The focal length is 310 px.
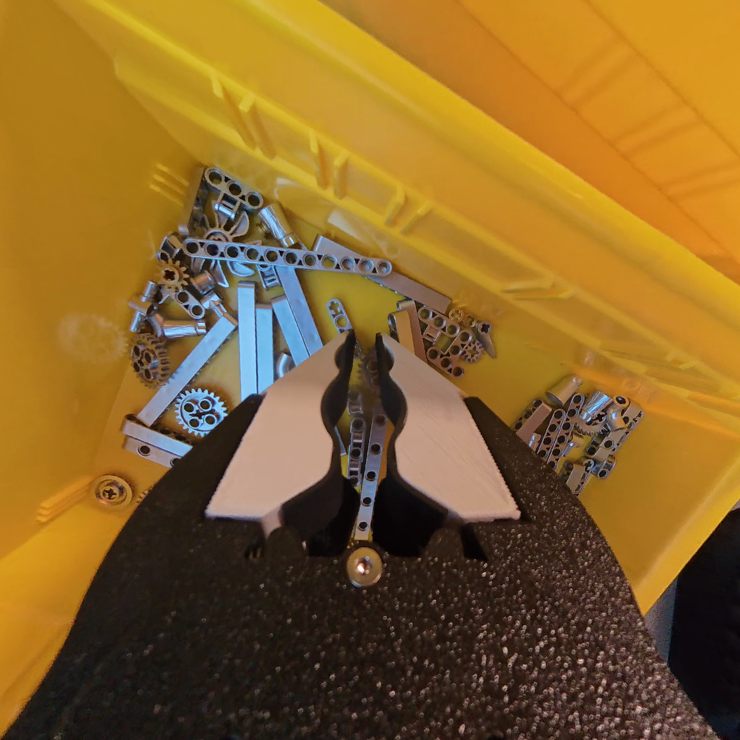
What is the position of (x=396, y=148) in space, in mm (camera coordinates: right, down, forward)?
(5, -45, 63)

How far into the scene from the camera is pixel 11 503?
12.2 centimetres

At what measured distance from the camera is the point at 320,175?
87mm

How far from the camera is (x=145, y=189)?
0.11 meters

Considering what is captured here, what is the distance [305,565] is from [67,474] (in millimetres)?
162

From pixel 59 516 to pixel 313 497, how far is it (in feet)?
0.56

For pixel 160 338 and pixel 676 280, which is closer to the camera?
pixel 676 280

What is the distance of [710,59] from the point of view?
0.07 metres

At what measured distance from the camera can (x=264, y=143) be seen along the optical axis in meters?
0.09

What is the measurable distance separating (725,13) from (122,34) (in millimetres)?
121

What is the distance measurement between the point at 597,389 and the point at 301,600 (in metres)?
0.18

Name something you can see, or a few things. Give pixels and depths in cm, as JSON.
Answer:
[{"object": "yellow bin", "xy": [100, 168], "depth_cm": 9.4}]

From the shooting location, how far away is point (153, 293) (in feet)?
0.44

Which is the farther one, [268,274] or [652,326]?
[268,274]

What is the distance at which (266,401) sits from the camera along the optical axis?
0.307 feet

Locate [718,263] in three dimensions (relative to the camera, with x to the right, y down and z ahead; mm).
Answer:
(135, -41, 120)

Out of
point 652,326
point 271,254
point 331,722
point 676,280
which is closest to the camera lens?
point 331,722

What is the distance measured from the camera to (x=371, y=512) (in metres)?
0.17
